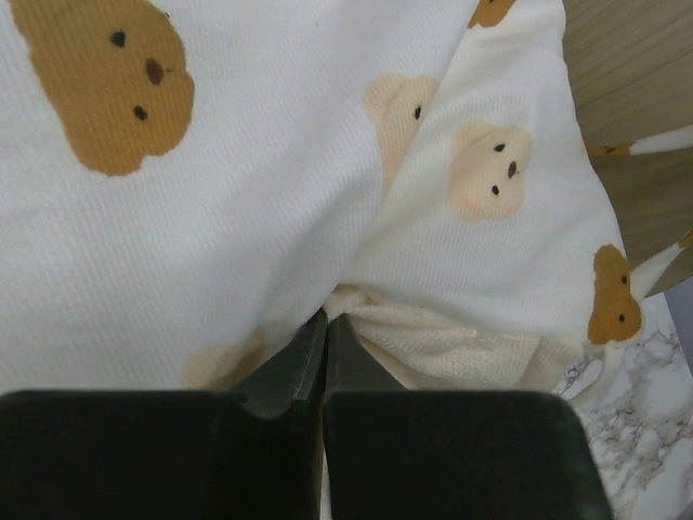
Please verify whether the lens is less than 15cm from the point at (x=34, y=180). Write 1 for yes and 0 for no. 1
what's the real distance the point at (x=117, y=178) to the point at (x=138, y=267)
Roughly is fine. Tell me briefly. Taking depth into account, the point at (x=117, y=178) and the point at (x=138, y=267) are 2cm apart.
distance from camera to the point at (x=182, y=171)? Roughly is fine. Tell me briefly. The point at (x=182, y=171) sits 10cm from the camera.
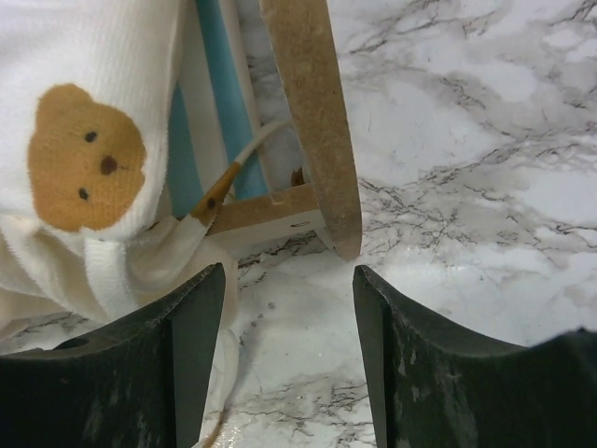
Please verify whether the lens is less than 20cm from the point at (x=183, y=427). Write 1 for yes and 0 for no. 1
what's the real distance the point at (x=409, y=190) to the point at (x=183, y=427)
Roughly is fine. Tell me briefly. Taking depth into account, the point at (x=409, y=190) and the point at (x=183, y=427) are 23cm apart.
distance from camera to the point at (x=409, y=190)? Roughly is fine. Tell me briefly. The point at (x=409, y=190) sits 28cm from the camera.
